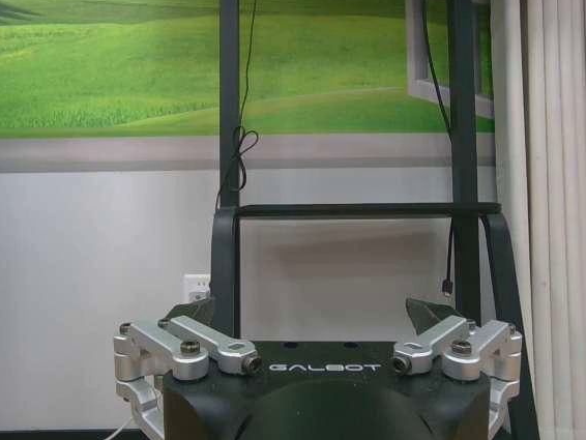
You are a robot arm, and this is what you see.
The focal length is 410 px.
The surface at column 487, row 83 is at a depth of 103 cm.
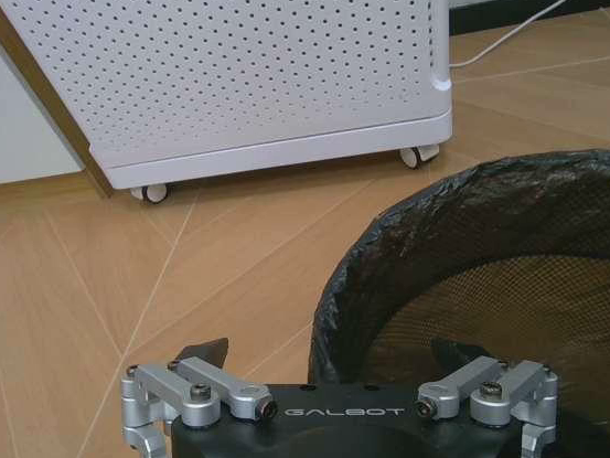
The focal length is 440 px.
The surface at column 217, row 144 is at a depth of 69 cm.
